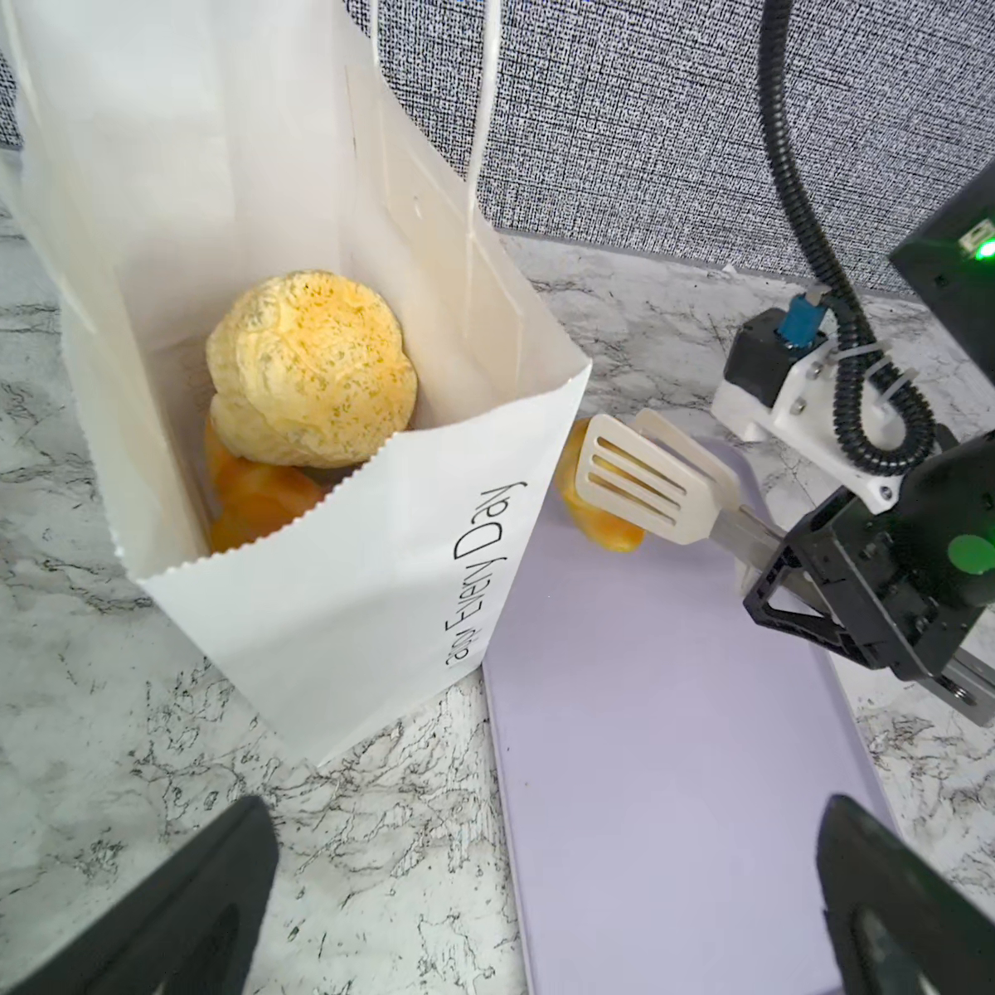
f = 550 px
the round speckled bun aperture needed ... 84mm
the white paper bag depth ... 241mm
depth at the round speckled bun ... 236mm
